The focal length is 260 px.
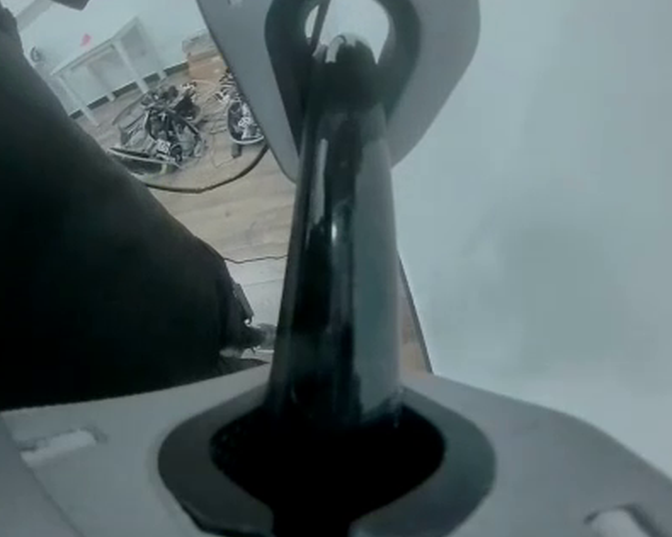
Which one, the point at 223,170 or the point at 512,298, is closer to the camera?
the point at 512,298

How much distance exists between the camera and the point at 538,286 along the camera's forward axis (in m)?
0.311

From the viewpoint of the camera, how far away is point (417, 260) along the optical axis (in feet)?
2.702

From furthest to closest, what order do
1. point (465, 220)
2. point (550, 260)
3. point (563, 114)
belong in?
1. point (465, 220)
2. point (550, 260)
3. point (563, 114)

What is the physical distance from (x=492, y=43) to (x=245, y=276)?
50.87 inches

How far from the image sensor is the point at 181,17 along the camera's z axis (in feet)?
5.893

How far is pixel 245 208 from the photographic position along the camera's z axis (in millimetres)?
1406

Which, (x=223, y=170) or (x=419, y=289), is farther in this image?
(x=223, y=170)

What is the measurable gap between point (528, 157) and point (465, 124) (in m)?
0.174

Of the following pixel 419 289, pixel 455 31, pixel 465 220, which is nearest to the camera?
pixel 455 31

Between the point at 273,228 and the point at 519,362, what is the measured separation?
122.1 centimetres

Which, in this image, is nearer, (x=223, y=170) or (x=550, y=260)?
(x=550, y=260)

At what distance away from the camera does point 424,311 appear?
836 mm

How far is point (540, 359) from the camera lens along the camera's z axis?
1.052 ft

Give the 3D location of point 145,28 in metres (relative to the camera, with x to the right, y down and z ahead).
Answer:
(-2.171, -2.604, 1.734)

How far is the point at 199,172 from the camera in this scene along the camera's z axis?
1.537 meters

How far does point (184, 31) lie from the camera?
6.331 ft

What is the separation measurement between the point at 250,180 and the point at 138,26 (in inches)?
107.02

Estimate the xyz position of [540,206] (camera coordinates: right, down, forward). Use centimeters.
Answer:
(26.8, -7.4, 27.9)

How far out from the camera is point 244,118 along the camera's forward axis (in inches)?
62.08

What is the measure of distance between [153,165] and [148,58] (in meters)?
1.941

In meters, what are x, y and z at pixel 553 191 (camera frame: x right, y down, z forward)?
(0.265, -0.086, 0.248)

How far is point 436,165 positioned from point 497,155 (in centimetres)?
23.1
